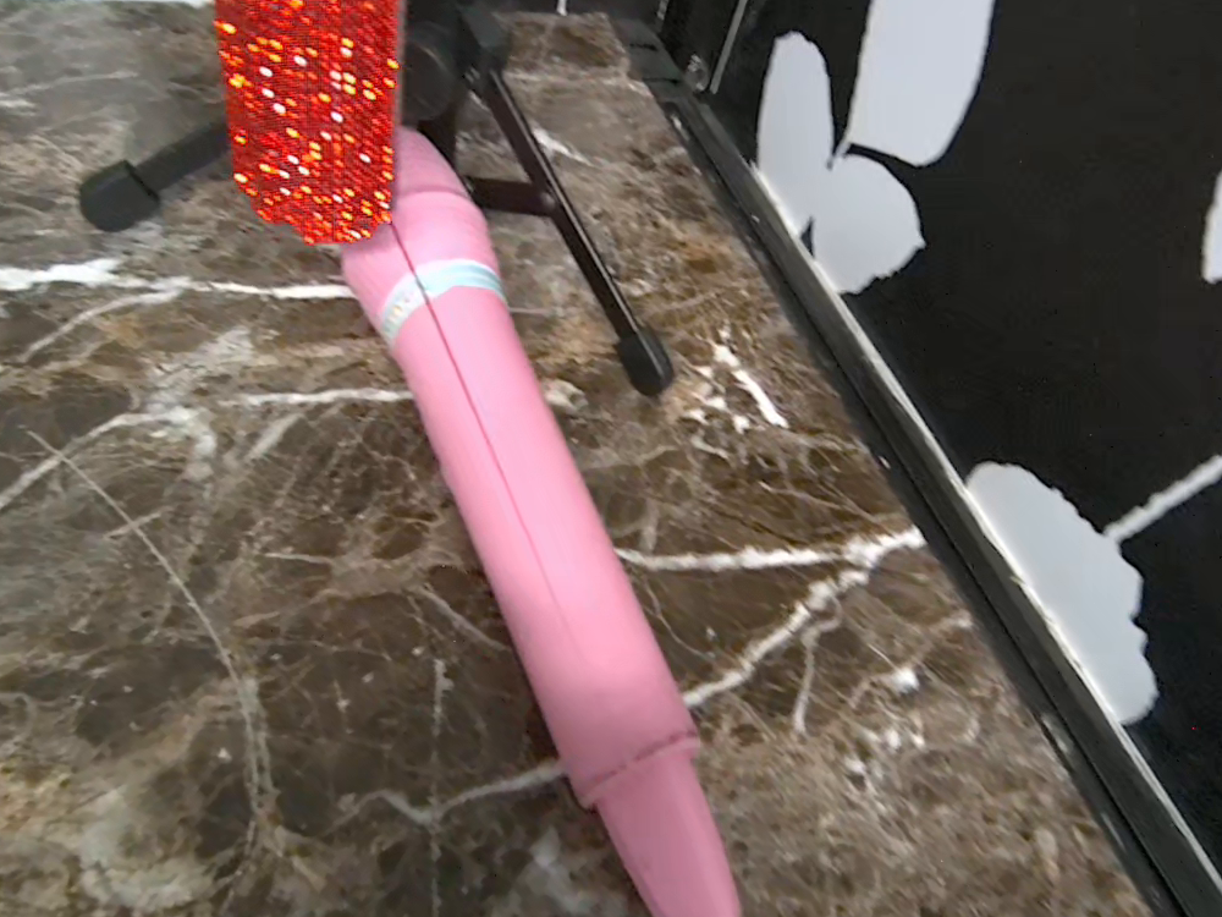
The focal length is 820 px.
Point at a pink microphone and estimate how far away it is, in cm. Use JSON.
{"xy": [420, 274], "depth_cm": 23.4}
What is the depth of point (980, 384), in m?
0.349
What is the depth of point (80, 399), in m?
0.232
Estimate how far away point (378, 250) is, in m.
0.240
